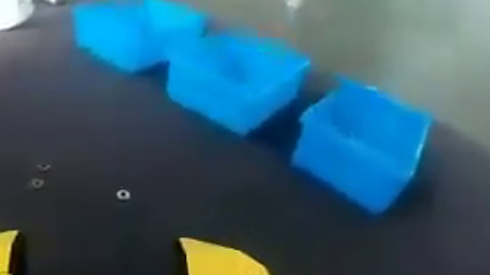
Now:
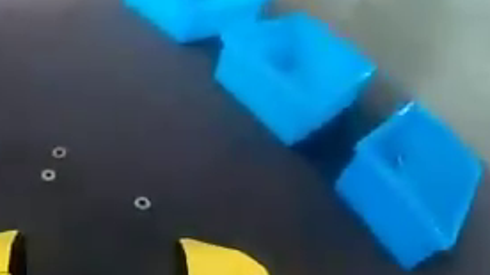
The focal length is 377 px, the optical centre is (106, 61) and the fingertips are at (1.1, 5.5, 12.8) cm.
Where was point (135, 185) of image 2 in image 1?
[115, 183]
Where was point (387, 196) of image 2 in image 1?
[343, 156]
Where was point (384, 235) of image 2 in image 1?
[347, 189]
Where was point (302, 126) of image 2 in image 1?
[254, 118]
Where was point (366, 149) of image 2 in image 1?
[312, 120]
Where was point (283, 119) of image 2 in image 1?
[234, 116]
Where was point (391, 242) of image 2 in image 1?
[355, 193]
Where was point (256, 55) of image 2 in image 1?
[203, 68]
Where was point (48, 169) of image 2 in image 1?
[36, 178]
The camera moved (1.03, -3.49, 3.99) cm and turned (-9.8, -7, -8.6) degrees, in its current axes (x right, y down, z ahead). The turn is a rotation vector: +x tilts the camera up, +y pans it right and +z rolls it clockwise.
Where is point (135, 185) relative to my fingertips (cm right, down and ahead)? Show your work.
Match in image 1: (115, 183)
Lens distortion: small
Without the rotation = (115, 183) rotated by (9.8, 7, 8.6) degrees = (147, 119)
Shift in y = 119 - 185 = -66 px
Pixels from centre = 119 - 61 = 58 px
Depth = (focal length * move down - pixels from centre * move ahead) / shift = (377 * (-3.49) - 58 * 3.99) / (-66) = (-1315.73 - 231.42) / (-66) = -1547.15 / (-66) = 23.4 cm
Right of the camera: about 1.9 cm
Down from the camera: about 8.1 cm
From the fingertips = (right, down, depth) - fingertips = (1.9, 8.1, 23.4) - (1.1, 5.5, 12.8) = (0.8, 2.6, 10.6) cm
Between the fingers? no
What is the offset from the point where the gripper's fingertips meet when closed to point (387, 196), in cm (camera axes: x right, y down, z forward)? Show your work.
Match in image 1: (343, 156)
Lens distortion: too large to triangulate
Depth by eye: about 21.4 cm
Right of the camera: about 21.4 cm
Down from the camera: about 10.3 cm
From the fingertips = (right, down, depth) - fingertips = (21.4, 10.3, 21.4) - (1.1, 5.5, 12.8) = (20.3, 4.8, 8.6) cm
Between the fingers? no
